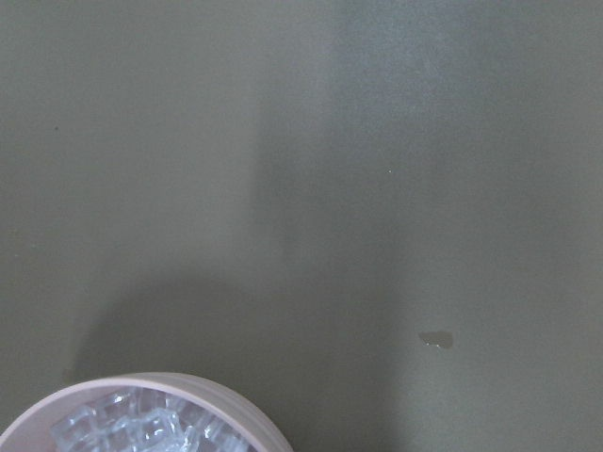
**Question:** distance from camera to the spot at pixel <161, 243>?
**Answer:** 326 millimeters

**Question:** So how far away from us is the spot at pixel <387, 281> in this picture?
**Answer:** 296 millimeters

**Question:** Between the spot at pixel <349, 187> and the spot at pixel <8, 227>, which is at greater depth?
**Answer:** the spot at pixel <8, 227>

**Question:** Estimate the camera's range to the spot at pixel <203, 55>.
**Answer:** 325 millimeters

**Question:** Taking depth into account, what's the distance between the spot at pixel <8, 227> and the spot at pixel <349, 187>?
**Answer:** 275 millimeters

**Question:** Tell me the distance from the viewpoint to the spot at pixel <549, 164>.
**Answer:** 280 millimeters

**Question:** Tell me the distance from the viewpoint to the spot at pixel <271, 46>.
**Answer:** 316 millimeters

